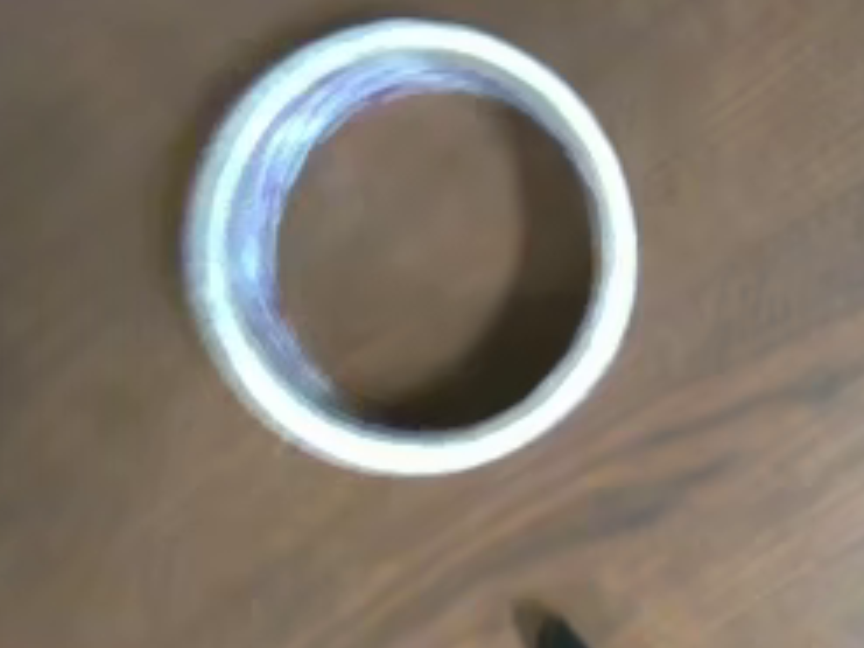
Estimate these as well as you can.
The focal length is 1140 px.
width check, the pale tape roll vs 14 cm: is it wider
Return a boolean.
False
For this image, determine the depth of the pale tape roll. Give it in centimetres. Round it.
24 cm.
